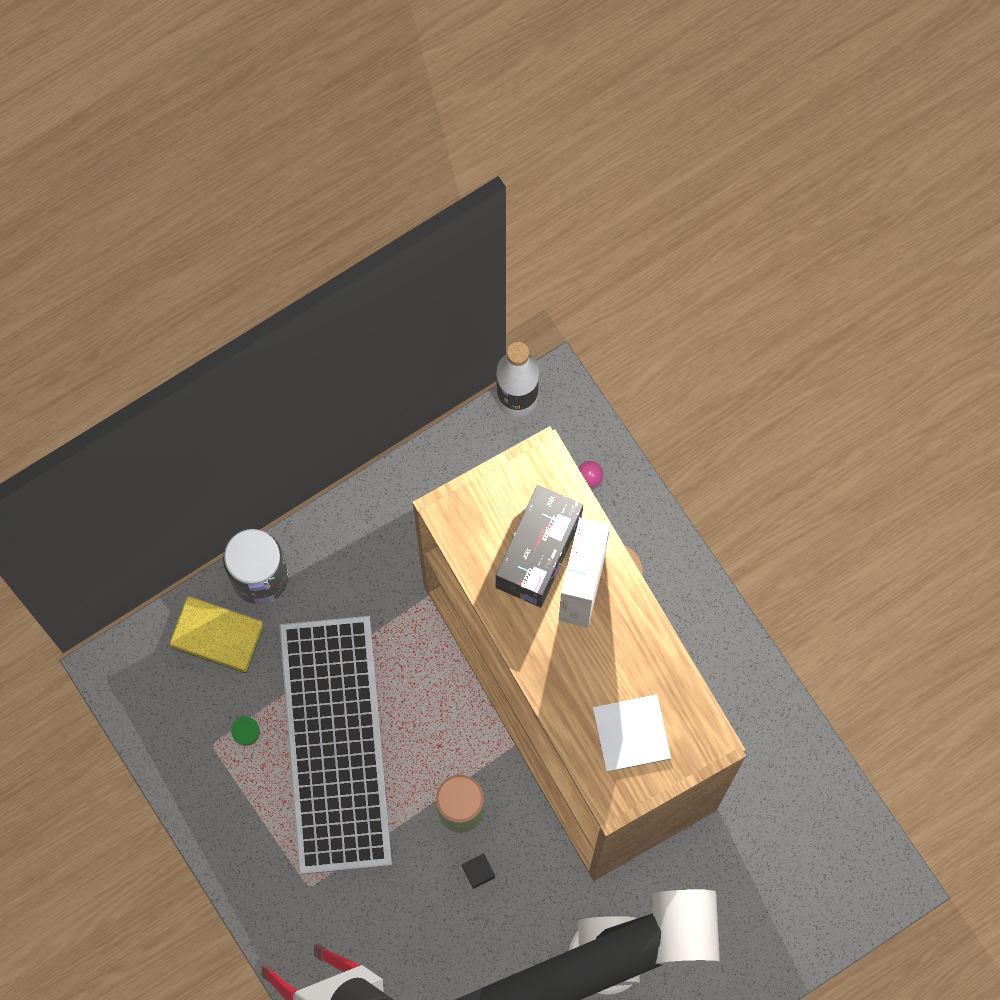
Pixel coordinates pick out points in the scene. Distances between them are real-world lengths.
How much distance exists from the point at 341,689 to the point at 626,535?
46.8cm

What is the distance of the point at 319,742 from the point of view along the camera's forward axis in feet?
13.305

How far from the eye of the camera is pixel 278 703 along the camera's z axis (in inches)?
160.87

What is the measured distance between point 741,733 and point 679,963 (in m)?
0.559

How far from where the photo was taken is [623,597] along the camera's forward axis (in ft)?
11.796

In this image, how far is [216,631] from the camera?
160.58 inches

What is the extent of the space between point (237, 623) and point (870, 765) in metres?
1.242

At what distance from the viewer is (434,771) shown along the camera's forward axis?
4.062 metres

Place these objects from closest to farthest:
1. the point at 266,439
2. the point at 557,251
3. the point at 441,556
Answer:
1. the point at 441,556
2. the point at 266,439
3. the point at 557,251

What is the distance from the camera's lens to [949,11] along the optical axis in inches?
200.75

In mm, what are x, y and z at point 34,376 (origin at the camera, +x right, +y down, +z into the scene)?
(-803, -213, 4942)

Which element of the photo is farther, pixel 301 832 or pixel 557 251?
pixel 557 251

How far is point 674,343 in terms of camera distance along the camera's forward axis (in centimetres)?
495.4

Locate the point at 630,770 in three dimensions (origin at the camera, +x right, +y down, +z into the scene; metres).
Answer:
(0.161, 0.334, 3.543)

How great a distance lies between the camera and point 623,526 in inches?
163.26

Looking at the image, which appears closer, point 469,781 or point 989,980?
point 469,781

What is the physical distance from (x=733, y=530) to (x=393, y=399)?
0.648 m
